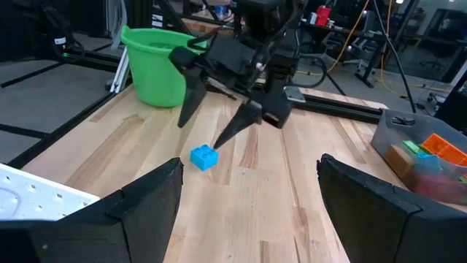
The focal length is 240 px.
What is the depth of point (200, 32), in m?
1.549
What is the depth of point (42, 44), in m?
0.610
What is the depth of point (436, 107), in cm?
335.3
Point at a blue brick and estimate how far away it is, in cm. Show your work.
Pixel: (203, 155)
Edges: (194, 149), (214, 165)
Span in the image = sqrt((214 - 194)^2 + (165 - 149)^2) = 26 px
Actual span ≈ 4.0 cm
Distance from the camera = focal length * actual span / span in the image = 240 * 4.0 / 26 = 36.9 cm
